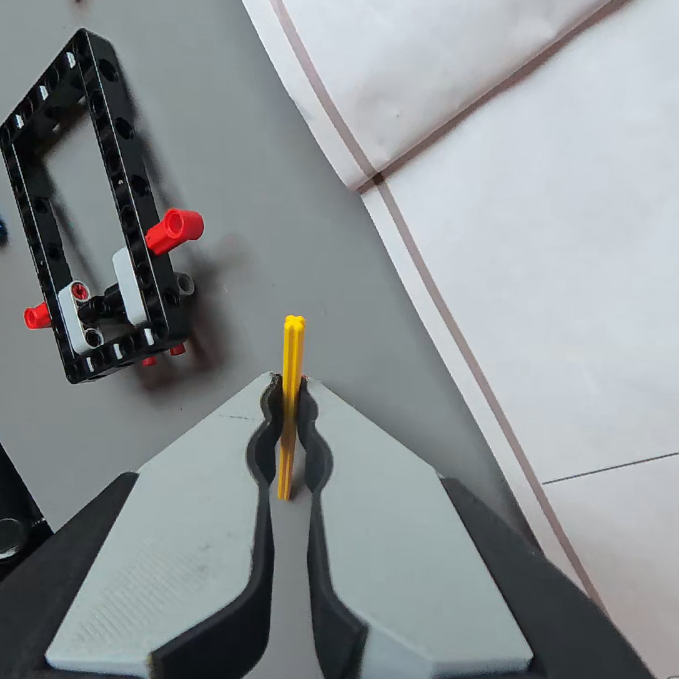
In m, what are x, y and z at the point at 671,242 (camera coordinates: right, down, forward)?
(0.062, -0.017, 0.108)

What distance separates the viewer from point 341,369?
0.496 feet

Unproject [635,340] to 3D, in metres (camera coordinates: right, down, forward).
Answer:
(0.061, 0.002, 0.114)

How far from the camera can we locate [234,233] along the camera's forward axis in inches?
6.06

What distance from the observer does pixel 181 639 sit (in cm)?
5.8

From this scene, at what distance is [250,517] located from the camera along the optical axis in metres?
0.08

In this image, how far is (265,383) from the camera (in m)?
0.12

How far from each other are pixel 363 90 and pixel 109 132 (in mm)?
75

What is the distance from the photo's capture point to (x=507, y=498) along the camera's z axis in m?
0.14

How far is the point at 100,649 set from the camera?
0.183 feet

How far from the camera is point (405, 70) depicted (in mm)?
112

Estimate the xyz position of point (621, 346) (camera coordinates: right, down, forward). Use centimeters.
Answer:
(5.9, 0.3, 11.5)

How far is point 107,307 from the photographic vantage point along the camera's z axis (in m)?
0.16
